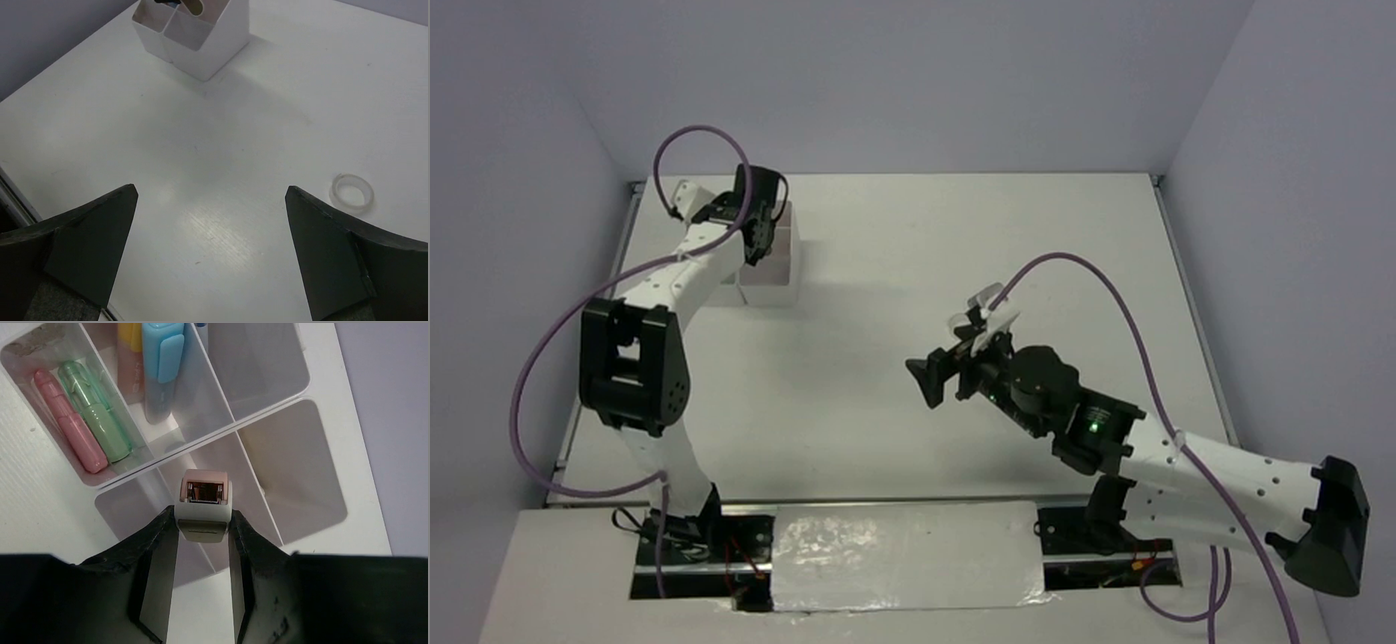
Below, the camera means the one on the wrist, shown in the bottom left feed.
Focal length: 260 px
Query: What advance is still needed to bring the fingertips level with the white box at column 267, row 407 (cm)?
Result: 5.5
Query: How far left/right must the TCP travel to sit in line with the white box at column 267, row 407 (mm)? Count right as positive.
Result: 38
